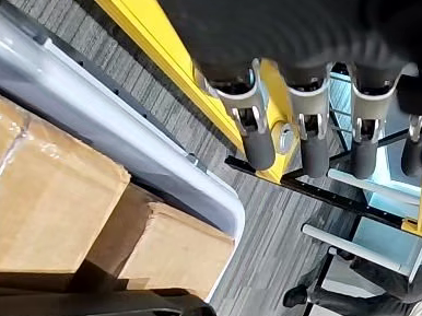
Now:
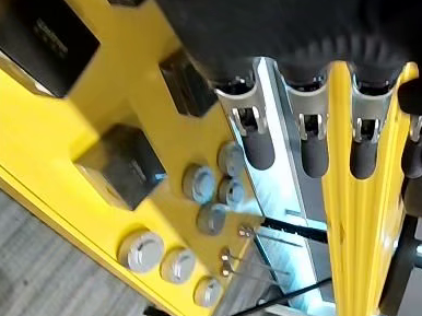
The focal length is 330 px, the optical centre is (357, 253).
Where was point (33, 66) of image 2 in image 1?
out of view
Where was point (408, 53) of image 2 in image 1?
on the gripper
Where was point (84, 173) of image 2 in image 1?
out of view
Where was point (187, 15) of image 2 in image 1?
on the gripper
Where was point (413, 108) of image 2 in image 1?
on the gripper
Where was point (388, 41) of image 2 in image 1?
on the gripper
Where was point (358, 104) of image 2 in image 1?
on the gripper
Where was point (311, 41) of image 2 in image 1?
on the gripper
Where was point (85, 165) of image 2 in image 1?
out of view
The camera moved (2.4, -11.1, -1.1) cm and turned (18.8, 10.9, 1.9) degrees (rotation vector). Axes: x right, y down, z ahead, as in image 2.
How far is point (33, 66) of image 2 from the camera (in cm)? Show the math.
Same point in image 1: out of view, so can't triangulate
Depth ≈ 33.2 cm
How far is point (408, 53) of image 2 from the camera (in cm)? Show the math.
Same point in image 1: it moves with the camera, so can't triangulate
Depth ≈ 6.5 cm
